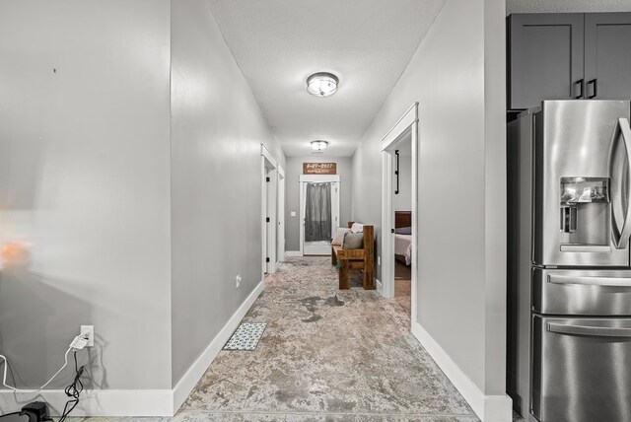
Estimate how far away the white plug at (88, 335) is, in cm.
140.5
